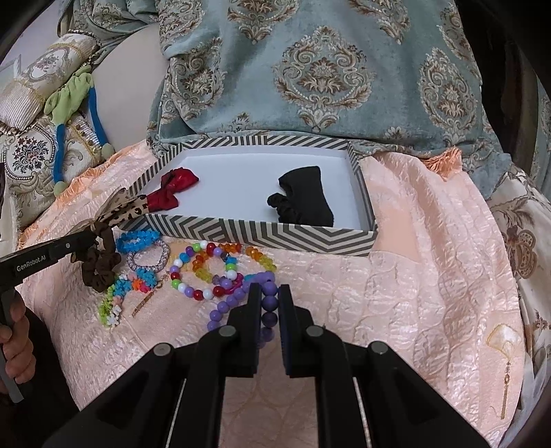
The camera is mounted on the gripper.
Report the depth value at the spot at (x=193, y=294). 16.9 cm
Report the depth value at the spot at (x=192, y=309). 16.4 cm
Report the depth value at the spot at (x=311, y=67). 33.4 cm
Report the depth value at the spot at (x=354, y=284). 17.0 cm
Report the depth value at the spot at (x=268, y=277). 15.5 cm
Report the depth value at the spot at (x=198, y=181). 32.2 cm
